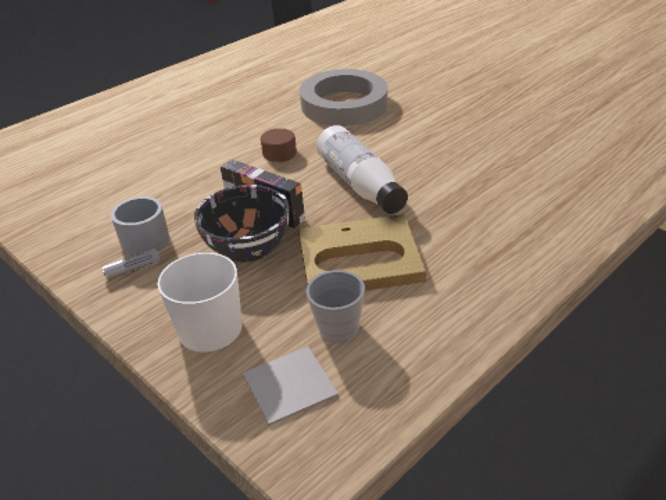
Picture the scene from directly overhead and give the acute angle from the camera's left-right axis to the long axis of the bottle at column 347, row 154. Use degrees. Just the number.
63
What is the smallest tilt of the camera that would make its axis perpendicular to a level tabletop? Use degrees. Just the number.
51
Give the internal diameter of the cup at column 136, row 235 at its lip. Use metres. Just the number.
0.04
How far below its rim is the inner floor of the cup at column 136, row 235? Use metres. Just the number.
0.03
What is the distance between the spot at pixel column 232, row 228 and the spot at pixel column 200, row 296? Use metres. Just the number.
0.11
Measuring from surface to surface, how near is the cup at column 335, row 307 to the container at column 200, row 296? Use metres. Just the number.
0.06
